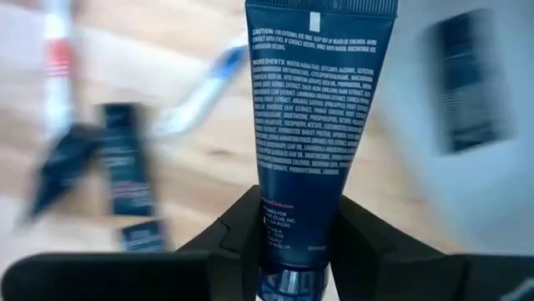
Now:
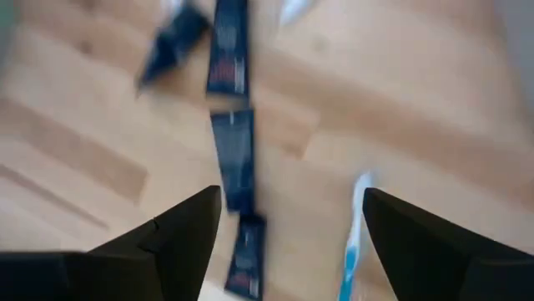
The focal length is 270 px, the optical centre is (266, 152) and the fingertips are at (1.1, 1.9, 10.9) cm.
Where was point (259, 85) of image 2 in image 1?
[165, 200]
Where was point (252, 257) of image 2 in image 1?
out of view
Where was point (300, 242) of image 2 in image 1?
out of view
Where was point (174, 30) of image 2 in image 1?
[63, 156]
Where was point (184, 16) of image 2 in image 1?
[71, 139]
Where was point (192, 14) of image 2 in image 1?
[79, 136]
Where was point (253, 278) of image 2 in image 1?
out of view
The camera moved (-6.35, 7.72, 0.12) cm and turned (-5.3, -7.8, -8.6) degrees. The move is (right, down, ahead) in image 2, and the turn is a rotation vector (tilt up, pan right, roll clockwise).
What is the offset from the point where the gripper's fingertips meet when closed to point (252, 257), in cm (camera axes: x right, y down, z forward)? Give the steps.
In image 1: out of view, so can't triangulate
Depth ≈ 27.6 cm
Right of the camera = (x - centre x) × depth / focal length = (252 - 266) × 27.6 / 270 = -1.4 cm
Down from the camera = (y - centre y) × depth / focal length = (257 - 152) × 27.6 / 270 = 10.7 cm
From the fingertips = (right, down, depth) - fingertips = (-1.4, 10.7, 27.6) - (1.1, 1.9, 10.9) = (-2.5, 8.8, 16.7) cm
Between the fingers? no
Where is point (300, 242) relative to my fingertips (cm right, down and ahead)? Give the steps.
In image 1: out of view, so can't triangulate
Depth ≈ 27.9 cm
Right of the camera = (x - centre x) × depth / focal length = (300 - 266) × 27.9 / 270 = 3.5 cm
Down from the camera = (y - centre y) × depth / focal length = (242 - 152) × 27.9 / 270 = 9.3 cm
From the fingertips = (right, down, depth) - fingertips = (3.5, 9.3, 27.9) - (1.1, 1.9, 10.9) = (2.4, 7.4, 17.0) cm
Between the fingers? no
